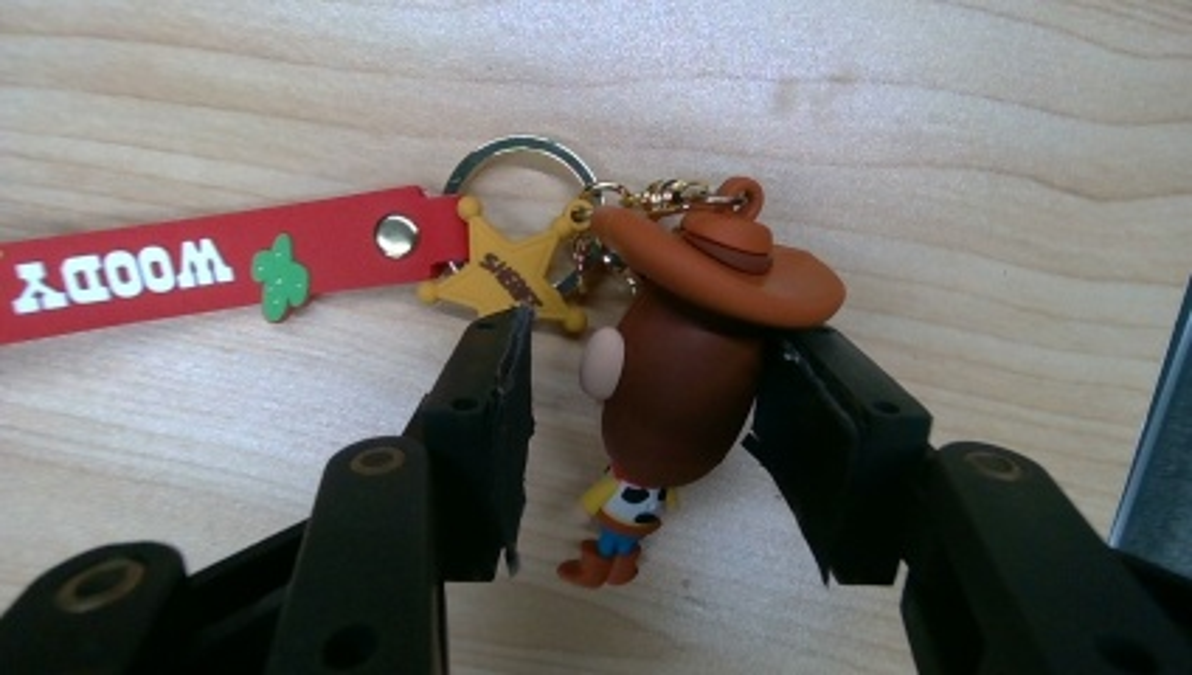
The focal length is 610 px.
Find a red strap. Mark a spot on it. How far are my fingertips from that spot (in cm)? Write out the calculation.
Where the fingertips would meet: pixel (643, 372), depth: about 11.2 cm
Red strap: pixel (111, 277), depth: about 10.2 cm
Forward = object depth - fingertip depth = 10.2 - 11.2 = -1.0 cm
Right of the fingertips: about -9.1 cm
Down from the fingertips: about -1.7 cm
Distance = sqrt(forward^2 + right^2 + down^2) = sqrt((-1.0)^2 + (-9.1)^2 + (-1.7)^2) = 9.3 cm
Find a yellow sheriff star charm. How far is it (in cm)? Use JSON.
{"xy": [499, 282], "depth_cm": 10.6}
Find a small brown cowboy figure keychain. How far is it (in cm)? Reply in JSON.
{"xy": [729, 288], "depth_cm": 7.9}
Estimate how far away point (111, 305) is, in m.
0.10
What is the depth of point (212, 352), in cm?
11.4
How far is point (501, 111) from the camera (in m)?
0.11
